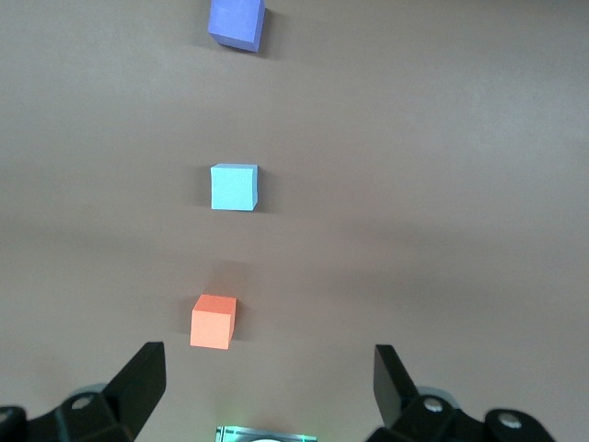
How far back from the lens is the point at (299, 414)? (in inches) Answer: ~26.4 inches.
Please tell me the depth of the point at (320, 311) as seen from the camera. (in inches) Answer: ~24.3 inches.
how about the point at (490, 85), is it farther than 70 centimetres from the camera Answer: No.
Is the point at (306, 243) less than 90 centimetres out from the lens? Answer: Yes.
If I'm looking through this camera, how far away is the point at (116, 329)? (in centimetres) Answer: ~61.9 centimetres.
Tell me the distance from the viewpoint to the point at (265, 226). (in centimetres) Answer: ~57.7 centimetres.
